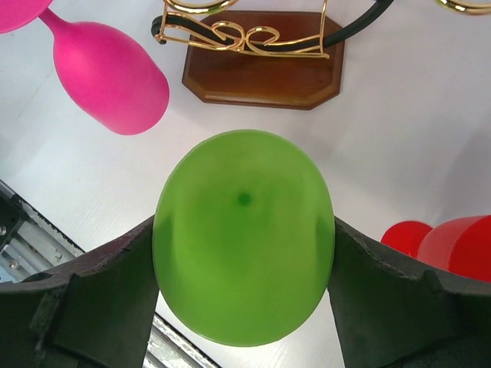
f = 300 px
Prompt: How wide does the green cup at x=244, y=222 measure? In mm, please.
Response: 71 millimeters

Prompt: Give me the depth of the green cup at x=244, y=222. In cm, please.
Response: 11.8 centimeters

